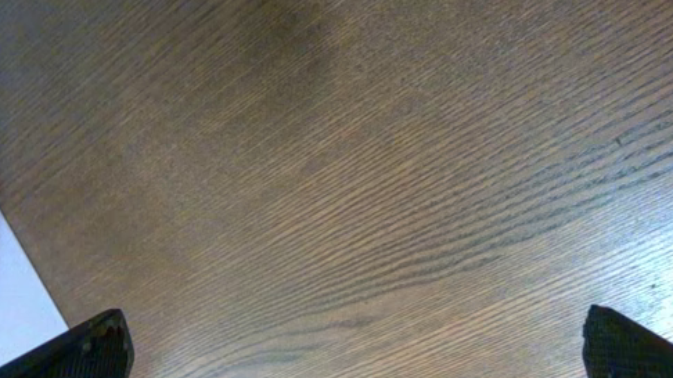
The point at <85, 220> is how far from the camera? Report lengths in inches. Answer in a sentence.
From the viewpoint of this photo, the point at <85, 220> is 11.1 inches away.
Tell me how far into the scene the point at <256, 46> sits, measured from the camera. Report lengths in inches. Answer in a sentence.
The point at <256, 46> appears at a camera distance of 9.1 inches.
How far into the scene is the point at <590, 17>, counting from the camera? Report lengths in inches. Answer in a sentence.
Along the camera's viewing axis, the point at <590, 17> is 7.5 inches out.
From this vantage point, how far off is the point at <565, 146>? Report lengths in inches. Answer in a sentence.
From where the picture was taken, the point at <565, 146> is about 8.1 inches away.
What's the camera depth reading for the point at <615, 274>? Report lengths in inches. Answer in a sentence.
In this image, the depth of the point at <615, 274> is roughly 8.4 inches.
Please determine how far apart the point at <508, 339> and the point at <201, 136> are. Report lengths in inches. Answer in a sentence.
Measured in 3D, the distance from the point at <508, 339> to the point at <201, 136> is 7.7 inches.
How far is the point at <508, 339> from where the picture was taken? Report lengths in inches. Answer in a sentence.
The point at <508, 339> has a depth from the camera of 9.1 inches.
